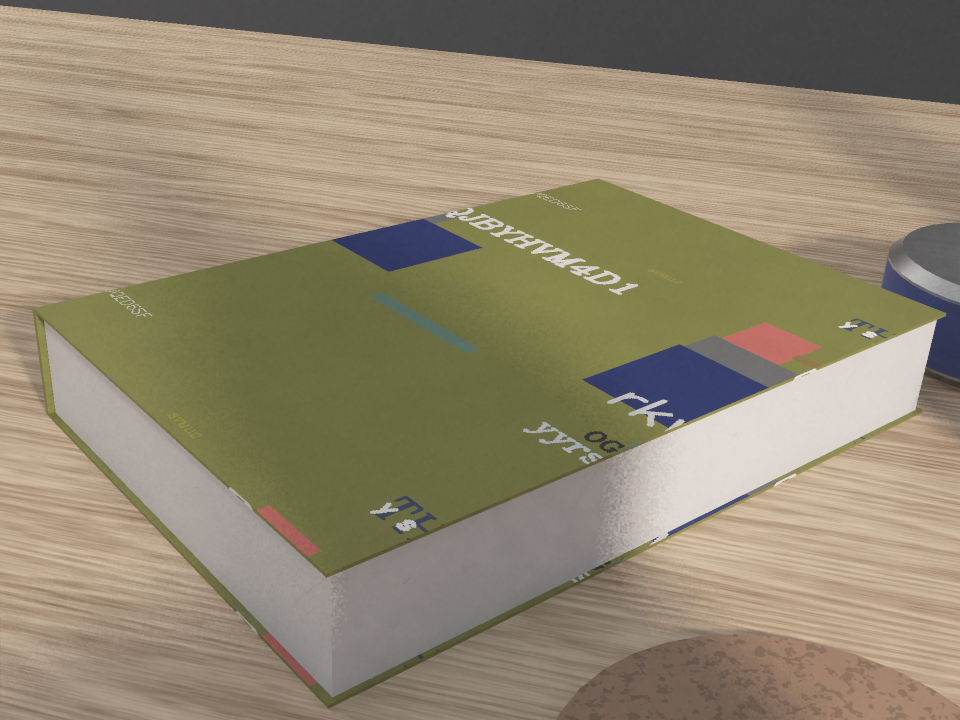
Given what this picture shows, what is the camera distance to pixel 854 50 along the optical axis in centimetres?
284.0

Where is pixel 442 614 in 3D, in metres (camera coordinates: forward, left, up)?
(0.270, 0.008, -0.057)

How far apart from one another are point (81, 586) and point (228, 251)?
0.22 meters

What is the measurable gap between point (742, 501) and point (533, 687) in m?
0.10

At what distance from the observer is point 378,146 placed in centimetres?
62.2

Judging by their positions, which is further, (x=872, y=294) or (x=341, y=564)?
(x=872, y=294)

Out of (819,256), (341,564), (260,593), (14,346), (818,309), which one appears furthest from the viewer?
(819,256)

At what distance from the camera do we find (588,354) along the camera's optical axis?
334 mm

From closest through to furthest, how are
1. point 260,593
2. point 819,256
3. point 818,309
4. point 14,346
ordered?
point 260,593 → point 818,309 → point 14,346 → point 819,256

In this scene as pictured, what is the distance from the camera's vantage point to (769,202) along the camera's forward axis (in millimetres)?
570

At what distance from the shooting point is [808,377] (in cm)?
33.5

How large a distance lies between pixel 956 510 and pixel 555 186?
0.946ft

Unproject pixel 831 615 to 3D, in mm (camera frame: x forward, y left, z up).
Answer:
(292, -86, -62)

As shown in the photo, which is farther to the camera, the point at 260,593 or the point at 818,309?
the point at 818,309

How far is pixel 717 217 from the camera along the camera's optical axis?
21.55 inches

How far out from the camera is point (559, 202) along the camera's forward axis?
1.469 ft

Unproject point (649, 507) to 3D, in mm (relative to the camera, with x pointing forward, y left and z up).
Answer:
(308, -44, -38)

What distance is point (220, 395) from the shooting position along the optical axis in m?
0.30

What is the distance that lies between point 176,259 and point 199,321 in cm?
14.1

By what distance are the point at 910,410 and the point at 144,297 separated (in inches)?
9.53

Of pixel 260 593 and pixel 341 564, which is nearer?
pixel 341 564

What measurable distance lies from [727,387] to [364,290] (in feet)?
0.38

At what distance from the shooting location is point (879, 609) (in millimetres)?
295
